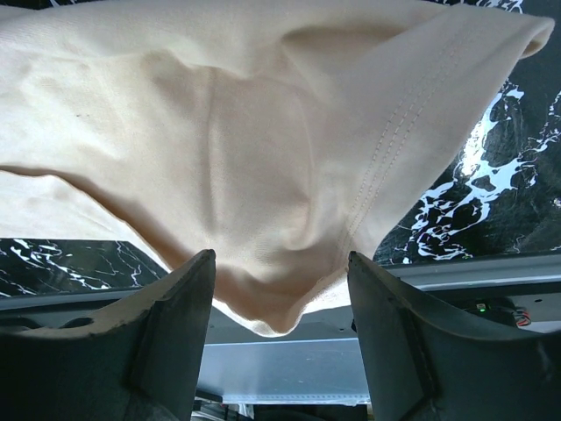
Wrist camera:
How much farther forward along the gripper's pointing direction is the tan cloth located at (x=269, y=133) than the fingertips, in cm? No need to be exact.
That'd be 4 centimetres.
